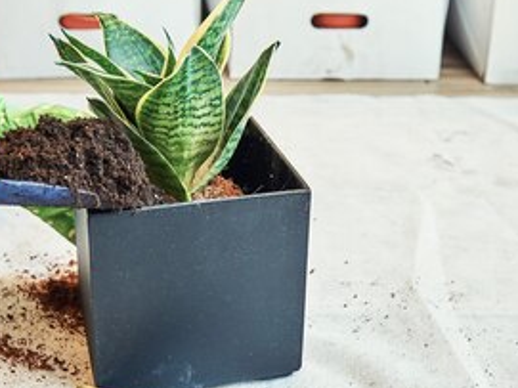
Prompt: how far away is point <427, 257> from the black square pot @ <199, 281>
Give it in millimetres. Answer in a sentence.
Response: Going straight from the black square pot @ <199, 281> to point <427, 257> covers 262 mm.

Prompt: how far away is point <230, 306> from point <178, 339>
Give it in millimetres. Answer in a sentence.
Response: Going straight from point <178, 339> to point <230, 306> covers 38 mm.

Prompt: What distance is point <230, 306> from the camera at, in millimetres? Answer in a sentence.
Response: From the viewpoint of this photo, point <230, 306> is 843 mm away.

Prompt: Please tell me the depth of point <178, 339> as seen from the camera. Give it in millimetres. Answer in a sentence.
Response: In this image, the depth of point <178, 339> is roughly 844 mm.

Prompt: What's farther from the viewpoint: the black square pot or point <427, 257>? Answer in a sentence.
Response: Between point <427, 257> and the black square pot, the one that lies farther from the camera is point <427, 257>.

